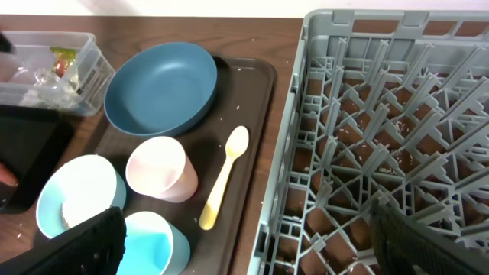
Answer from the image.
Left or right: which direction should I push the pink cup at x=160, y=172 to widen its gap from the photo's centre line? left
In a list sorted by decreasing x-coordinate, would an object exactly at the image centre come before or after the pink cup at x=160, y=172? before
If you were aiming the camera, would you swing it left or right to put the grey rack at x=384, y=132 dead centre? right
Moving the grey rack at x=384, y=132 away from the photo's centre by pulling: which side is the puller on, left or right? right
